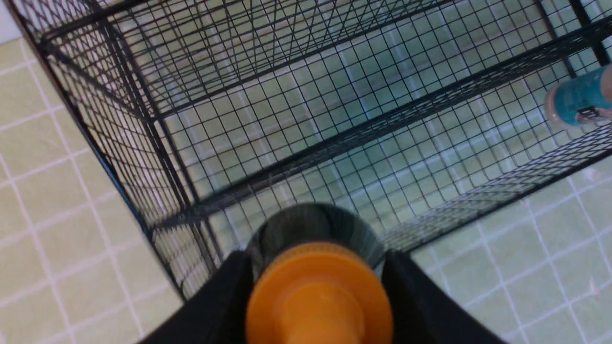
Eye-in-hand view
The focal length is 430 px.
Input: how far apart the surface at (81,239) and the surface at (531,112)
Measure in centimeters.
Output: 39.1 centimetres
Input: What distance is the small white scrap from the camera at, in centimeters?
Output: I can't find the small white scrap in this picture.
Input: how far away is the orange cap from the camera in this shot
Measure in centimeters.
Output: 8.5 centimetres
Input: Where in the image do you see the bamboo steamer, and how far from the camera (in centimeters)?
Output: I don't see the bamboo steamer anywhere in the frame.
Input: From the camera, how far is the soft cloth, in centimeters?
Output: This photo doesn't show any soft cloth.
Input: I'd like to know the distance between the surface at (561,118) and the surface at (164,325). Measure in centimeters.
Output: 34.2 centimetres
